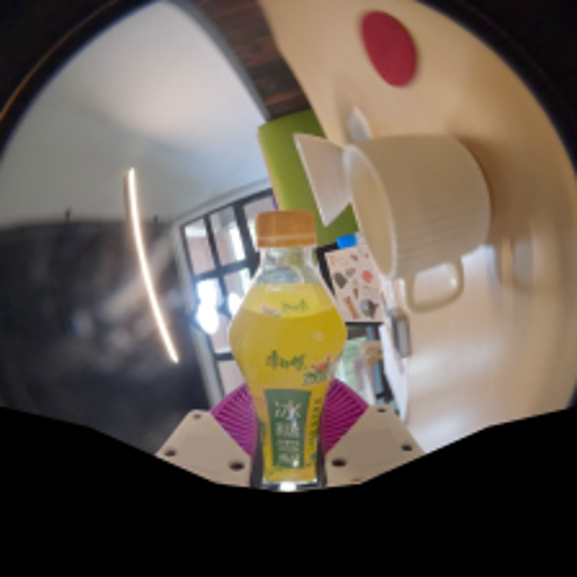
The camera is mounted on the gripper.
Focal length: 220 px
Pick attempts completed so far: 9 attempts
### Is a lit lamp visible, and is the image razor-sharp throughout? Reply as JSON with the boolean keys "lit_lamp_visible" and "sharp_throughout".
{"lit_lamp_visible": true, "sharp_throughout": false}

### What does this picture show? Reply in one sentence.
A wide-angle view shows a gripper with purple ribbed pads at a bottle of yellow drink with an orange cap, with a white mug on a pale surface and a bright window in the background.

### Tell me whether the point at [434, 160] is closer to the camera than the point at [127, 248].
yes

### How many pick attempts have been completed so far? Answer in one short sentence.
So far, 9 attempts have been completed.

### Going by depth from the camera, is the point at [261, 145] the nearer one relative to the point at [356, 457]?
no

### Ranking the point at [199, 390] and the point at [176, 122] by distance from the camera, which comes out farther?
point at [199, 390]

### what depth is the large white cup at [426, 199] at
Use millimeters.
85

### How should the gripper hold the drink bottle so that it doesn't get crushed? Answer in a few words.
Gently but firmly, keeping it upright

